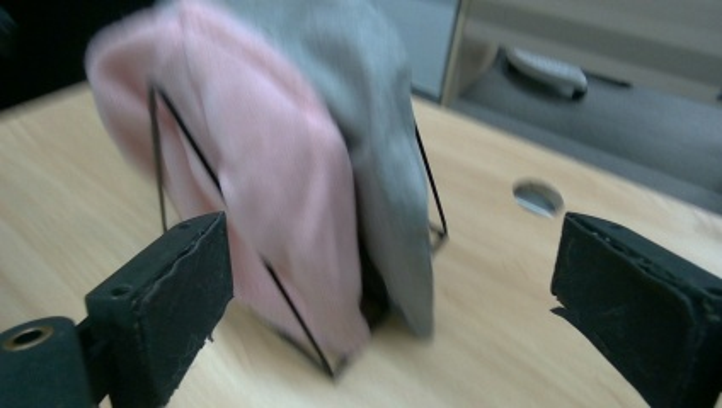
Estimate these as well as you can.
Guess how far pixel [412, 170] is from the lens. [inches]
About 7.5in.

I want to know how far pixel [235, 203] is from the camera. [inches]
About 6.8in.

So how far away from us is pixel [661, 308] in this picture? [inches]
About 2.5in.

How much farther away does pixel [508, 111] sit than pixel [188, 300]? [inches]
About 59.1in.

